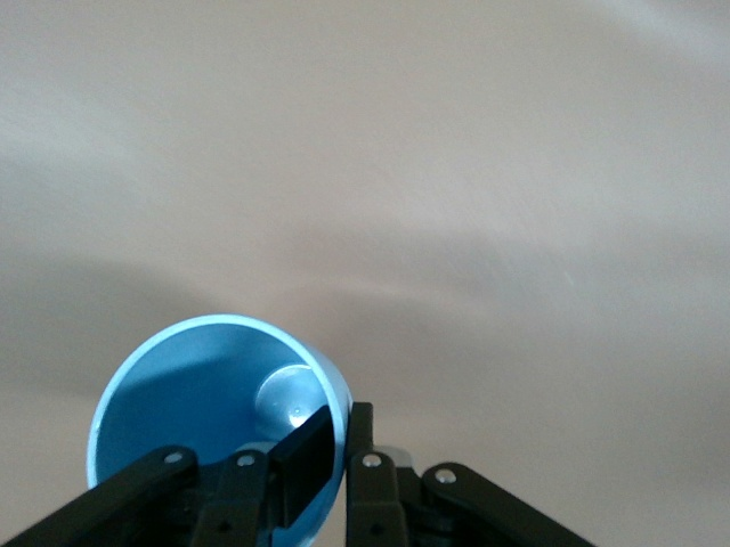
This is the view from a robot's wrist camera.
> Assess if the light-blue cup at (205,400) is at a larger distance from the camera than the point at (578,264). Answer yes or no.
No
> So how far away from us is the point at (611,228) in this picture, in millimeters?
317 millimeters
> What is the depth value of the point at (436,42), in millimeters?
269 millimeters
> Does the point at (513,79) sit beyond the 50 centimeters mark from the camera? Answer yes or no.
No
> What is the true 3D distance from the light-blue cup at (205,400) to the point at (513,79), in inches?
10 inches
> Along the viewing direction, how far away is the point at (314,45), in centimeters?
25 centimeters
